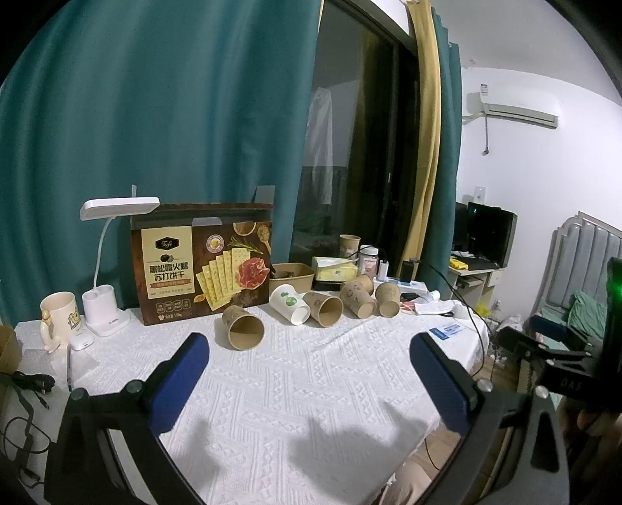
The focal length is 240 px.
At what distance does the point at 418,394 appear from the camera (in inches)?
13.10

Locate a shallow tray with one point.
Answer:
(292, 274)

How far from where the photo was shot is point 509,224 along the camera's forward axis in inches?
52.06

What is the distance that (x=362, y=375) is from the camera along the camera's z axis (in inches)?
15.14

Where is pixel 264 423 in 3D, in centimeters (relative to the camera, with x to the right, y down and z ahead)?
(-5.9, 21.7, 27.1)

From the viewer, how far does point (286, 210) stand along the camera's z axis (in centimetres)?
66.8

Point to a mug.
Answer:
(58, 316)

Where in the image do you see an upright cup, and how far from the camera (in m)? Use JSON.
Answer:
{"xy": [350, 244], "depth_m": 0.818}

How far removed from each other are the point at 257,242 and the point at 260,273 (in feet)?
0.255

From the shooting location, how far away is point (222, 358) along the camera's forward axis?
39.0 centimetres

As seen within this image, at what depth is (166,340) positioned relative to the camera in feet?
1.314

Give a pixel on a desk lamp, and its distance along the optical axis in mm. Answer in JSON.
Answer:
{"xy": [107, 295], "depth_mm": 384}

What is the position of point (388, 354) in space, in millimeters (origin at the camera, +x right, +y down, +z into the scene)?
(164, 183, 443)

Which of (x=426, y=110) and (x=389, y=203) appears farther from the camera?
(x=389, y=203)

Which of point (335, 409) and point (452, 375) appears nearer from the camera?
point (452, 375)

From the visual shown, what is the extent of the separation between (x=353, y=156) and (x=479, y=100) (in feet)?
5.365

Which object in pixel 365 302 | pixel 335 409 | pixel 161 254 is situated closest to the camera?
pixel 335 409

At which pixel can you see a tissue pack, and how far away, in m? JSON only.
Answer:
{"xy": [336, 270], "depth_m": 0.699}

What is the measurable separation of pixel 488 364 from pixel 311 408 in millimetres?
1834

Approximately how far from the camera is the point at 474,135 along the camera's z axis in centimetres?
160.9

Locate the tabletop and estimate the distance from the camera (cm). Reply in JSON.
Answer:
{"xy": [311, 388], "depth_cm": 34.9}

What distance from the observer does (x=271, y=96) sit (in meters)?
0.511

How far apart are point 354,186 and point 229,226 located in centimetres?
107.7
